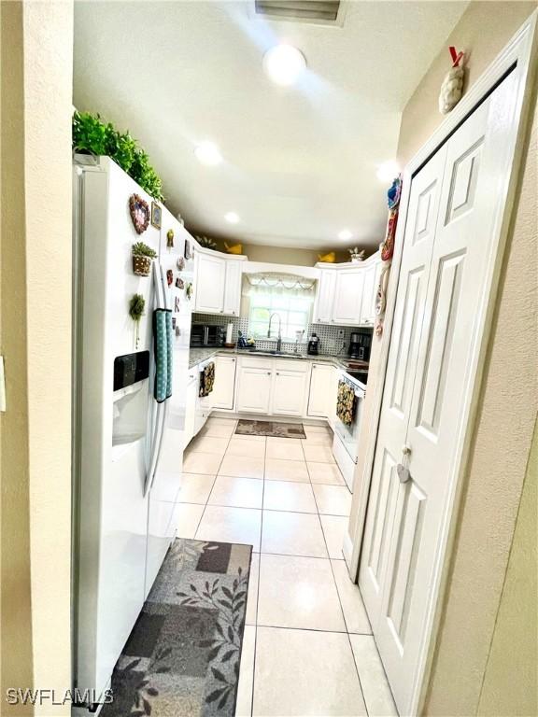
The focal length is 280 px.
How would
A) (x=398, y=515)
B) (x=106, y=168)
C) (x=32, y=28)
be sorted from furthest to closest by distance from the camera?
(x=398, y=515) > (x=106, y=168) > (x=32, y=28)

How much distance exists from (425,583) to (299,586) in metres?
0.88

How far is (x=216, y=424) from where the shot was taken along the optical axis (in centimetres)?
392

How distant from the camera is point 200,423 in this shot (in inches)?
129

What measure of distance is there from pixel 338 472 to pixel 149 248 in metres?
2.66

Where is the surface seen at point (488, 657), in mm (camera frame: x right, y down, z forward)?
(506, 689, 644)

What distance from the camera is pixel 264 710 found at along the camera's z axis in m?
1.02

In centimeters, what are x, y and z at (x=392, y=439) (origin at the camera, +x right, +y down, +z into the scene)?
(57, 37, 130)

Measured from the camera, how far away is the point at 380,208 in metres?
2.77

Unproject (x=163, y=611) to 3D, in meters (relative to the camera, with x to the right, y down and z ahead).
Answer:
(-0.51, 1.22, 1.35)

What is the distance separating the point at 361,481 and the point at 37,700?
4.69 feet

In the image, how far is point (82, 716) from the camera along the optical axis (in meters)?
0.95

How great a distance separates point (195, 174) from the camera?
239cm

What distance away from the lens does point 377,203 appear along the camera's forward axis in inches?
104

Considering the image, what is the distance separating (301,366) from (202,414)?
1.50m

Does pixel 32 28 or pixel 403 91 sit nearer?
pixel 32 28

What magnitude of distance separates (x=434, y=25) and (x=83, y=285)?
1625mm

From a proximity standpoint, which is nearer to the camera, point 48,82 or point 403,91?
point 48,82

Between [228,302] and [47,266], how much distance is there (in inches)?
140

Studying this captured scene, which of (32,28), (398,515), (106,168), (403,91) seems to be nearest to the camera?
(32,28)

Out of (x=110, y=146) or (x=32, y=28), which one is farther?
(x=110, y=146)

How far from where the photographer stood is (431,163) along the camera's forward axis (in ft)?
3.77

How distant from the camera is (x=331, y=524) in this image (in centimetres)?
207
